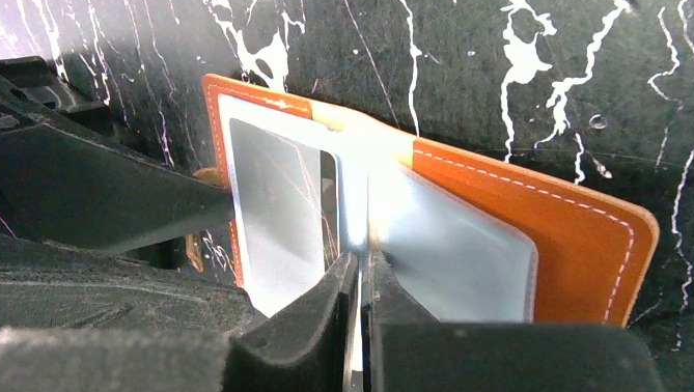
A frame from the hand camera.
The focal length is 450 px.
[INFO] depth at the point at 70,84 (m): 0.31
[INFO] the point at 266,59 range from camera (m): 0.16
[INFO] more remote of the point at 294,2 and the point at 515,60: point at 294,2
[INFO] sensor-to-point at 676,301 distance (m): 0.09
[INFO] the point at 326,10 z-depth (m): 0.13
[INFO] the point at 343,155 depth value (m): 0.13
[INFO] the point at 326,10 / the point at 343,155 distance (m): 0.04
